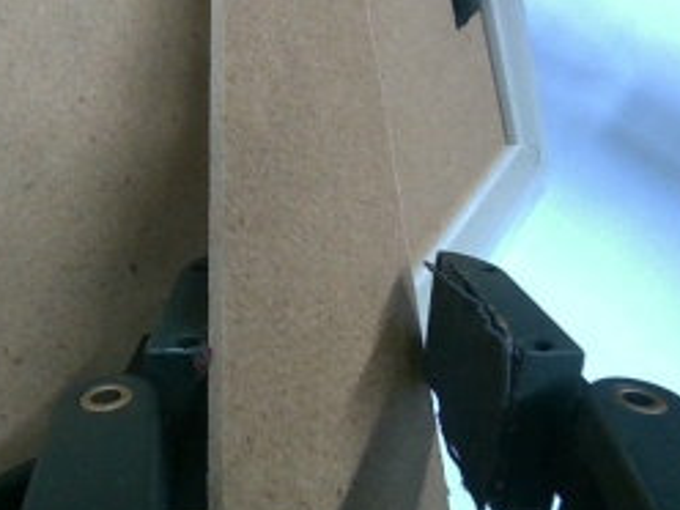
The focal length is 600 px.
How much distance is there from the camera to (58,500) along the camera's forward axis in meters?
0.055

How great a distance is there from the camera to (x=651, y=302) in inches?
9.50

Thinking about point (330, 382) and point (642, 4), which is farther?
point (642, 4)

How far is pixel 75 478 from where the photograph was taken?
0.058 meters

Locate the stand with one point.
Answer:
[305, 228]

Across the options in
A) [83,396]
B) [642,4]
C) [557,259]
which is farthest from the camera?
[642,4]

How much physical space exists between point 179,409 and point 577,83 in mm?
288

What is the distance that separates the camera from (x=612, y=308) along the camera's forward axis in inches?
9.17

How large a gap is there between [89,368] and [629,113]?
29.0cm

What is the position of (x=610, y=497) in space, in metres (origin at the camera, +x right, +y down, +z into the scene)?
(0.028, 0.026, 0.065)

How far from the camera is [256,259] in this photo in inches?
3.18

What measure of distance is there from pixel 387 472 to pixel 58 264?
0.213 ft

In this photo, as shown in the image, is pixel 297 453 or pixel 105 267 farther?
pixel 105 267

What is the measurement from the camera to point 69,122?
0.104m

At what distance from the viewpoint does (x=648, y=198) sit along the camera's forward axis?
0.276m

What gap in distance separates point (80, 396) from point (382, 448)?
0.137ft

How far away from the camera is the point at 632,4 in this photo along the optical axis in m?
0.369

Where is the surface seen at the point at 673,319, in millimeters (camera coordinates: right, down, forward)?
(127, 25, 240)
